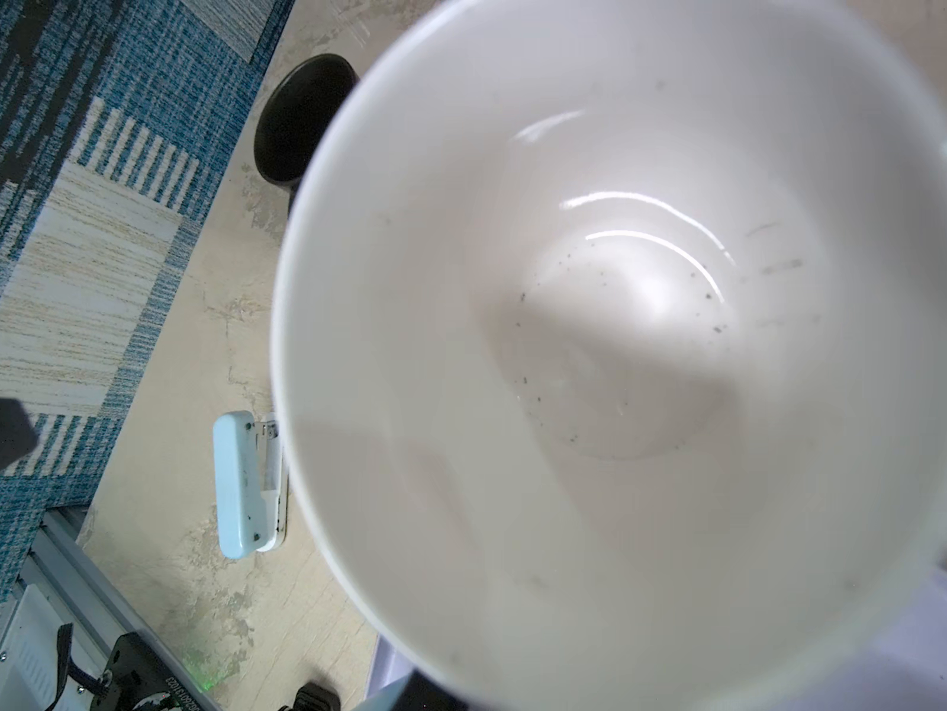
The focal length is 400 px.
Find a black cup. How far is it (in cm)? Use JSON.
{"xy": [306, 99], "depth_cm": 28.8}
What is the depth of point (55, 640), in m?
0.415
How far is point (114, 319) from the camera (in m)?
0.482
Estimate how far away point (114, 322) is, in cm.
48.2
